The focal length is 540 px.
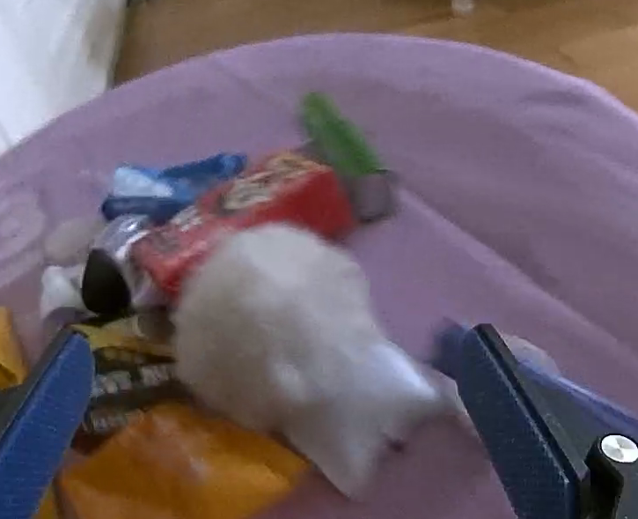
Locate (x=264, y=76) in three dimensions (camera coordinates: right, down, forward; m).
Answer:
(-0.038, -0.129, 0.368)

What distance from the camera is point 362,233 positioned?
0.257m

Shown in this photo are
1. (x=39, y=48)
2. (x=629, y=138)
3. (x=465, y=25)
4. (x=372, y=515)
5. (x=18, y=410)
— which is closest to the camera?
(x=18, y=410)

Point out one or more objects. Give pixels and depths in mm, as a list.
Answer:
- orange packet [177,493]: 168 mm

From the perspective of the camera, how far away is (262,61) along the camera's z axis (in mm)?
381

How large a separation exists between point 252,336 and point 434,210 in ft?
0.400

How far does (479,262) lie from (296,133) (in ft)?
0.471

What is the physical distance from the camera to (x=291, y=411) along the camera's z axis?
0.582ft

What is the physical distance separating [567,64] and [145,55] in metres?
1.424

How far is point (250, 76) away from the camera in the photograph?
0.372 metres

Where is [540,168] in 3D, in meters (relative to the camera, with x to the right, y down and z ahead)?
(0.111, -0.042, 0.253)

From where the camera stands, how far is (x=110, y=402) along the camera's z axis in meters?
0.209

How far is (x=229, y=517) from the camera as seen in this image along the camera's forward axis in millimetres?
168

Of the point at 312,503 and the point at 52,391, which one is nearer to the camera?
the point at 52,391

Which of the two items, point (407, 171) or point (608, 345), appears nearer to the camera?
point (608, 345)

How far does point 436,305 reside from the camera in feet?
0.729

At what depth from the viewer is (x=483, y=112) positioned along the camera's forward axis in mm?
290

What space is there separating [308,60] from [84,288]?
225 millimetres
